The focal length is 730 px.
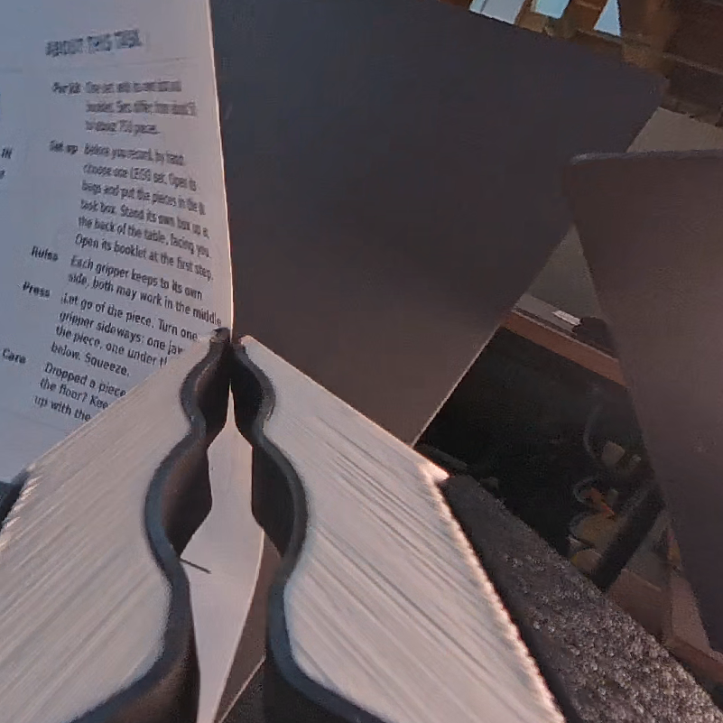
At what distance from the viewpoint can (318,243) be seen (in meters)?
0.222

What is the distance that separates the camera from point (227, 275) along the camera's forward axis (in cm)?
15.5

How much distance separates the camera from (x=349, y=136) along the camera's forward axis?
0.810 feet

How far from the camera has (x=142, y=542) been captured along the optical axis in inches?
3.19

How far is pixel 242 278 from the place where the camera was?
21.4cm

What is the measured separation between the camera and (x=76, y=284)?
0.167m

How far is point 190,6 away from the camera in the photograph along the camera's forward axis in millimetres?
166

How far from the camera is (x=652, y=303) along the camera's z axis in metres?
0.174
